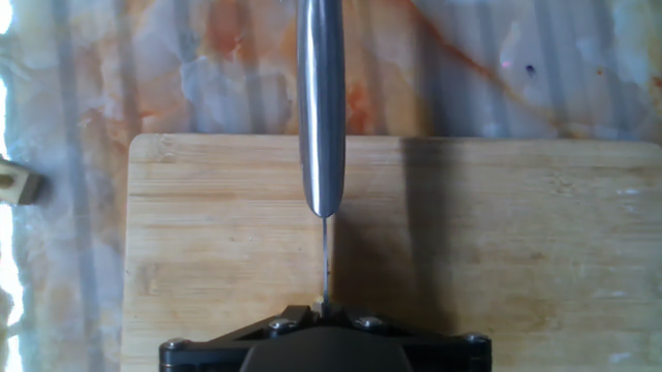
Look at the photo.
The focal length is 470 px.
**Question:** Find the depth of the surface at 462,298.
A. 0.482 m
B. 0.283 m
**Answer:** B

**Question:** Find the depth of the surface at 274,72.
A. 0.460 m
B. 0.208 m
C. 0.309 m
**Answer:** C

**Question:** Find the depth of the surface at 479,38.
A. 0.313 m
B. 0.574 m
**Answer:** A

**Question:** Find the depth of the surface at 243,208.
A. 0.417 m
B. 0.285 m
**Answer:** B

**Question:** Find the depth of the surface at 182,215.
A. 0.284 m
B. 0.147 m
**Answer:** A

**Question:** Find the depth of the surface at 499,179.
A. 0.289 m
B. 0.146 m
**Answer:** A

